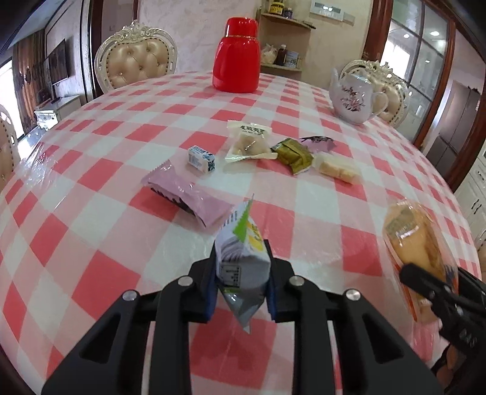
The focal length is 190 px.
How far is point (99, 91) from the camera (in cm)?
155.7
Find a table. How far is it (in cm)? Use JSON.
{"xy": [91, 213], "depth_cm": 15.4}
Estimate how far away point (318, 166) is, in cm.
24.7
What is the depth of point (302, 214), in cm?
19.1
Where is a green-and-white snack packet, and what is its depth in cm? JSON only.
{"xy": [243, 258], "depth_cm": 7.8}
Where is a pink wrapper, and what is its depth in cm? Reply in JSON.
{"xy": [188, 194], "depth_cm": 15.9}
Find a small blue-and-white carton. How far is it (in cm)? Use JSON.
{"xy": [201, 159], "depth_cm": 20.4}
